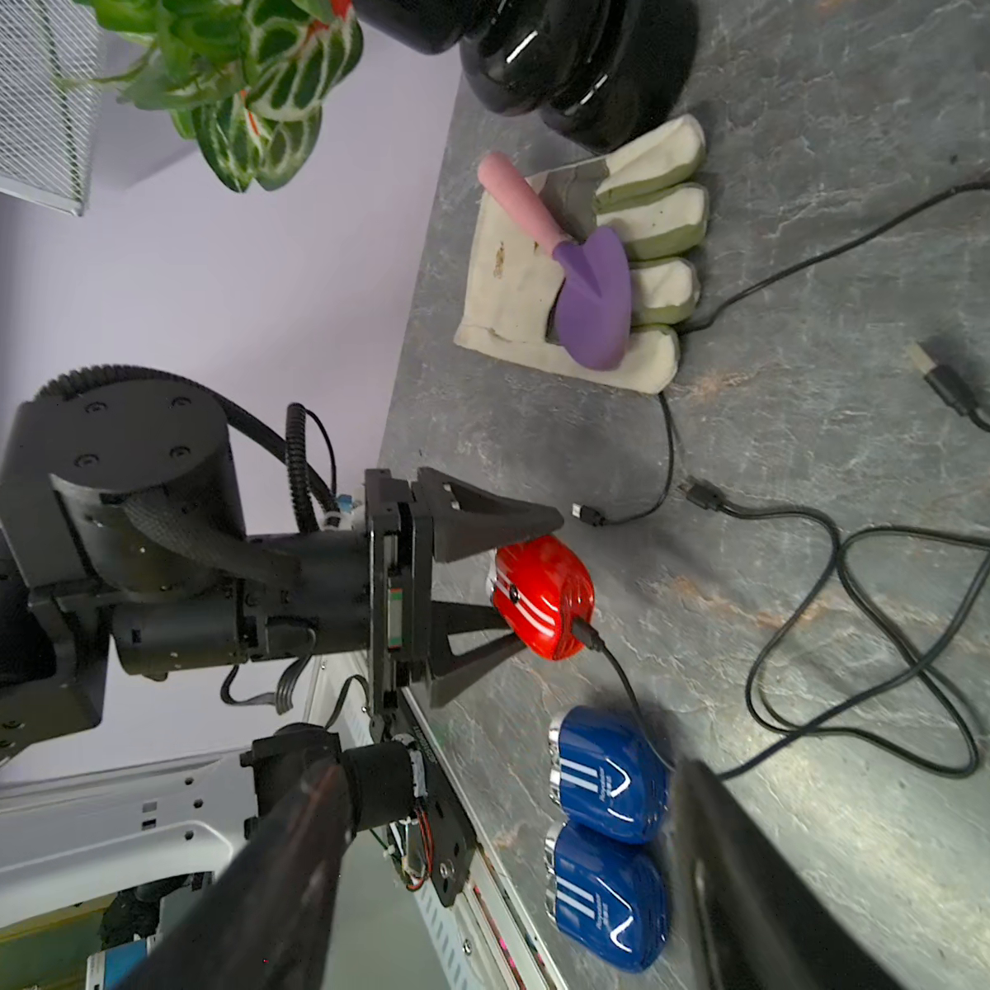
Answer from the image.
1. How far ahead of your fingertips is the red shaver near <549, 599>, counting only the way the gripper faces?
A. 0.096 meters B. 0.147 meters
B
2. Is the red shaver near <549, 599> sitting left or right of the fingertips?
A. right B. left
A
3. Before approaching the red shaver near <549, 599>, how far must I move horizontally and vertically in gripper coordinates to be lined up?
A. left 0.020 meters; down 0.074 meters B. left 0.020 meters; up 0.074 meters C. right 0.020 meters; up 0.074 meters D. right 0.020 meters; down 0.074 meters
D
